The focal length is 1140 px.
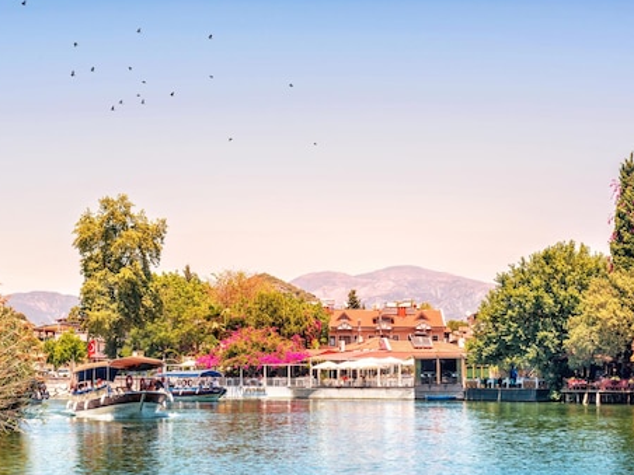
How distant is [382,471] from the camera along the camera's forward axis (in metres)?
45.5

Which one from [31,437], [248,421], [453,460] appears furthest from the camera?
[248,421]

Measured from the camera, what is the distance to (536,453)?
5237cm

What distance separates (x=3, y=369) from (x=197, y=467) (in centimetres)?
1367

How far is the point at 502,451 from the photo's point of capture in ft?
175

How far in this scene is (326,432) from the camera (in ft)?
214

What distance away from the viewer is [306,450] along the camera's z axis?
53761mm

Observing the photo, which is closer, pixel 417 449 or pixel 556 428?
pixel 417 449

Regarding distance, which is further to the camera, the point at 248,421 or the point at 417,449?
the point at 248,421

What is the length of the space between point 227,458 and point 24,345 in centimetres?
2293

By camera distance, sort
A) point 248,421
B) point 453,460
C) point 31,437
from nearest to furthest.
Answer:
point 453,460 < point 31,437 < point 248,421

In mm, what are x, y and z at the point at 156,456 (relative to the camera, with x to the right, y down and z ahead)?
(-7187, 9791, 50978)

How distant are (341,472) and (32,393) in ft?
117

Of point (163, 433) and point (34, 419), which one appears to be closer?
point (163, 433)

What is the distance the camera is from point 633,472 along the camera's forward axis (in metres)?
44.4

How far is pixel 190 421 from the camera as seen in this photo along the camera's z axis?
7567cm

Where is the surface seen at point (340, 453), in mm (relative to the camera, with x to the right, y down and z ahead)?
(1064, 9938, 52496)

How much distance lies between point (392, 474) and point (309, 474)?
127 inches

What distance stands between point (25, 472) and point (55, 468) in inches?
71.2

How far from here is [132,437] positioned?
2402 inches

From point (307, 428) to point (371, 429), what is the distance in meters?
3.87

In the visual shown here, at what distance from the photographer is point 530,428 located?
68074mm

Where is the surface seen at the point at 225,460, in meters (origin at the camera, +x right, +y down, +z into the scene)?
(-3.98, 9.67, 49.42)
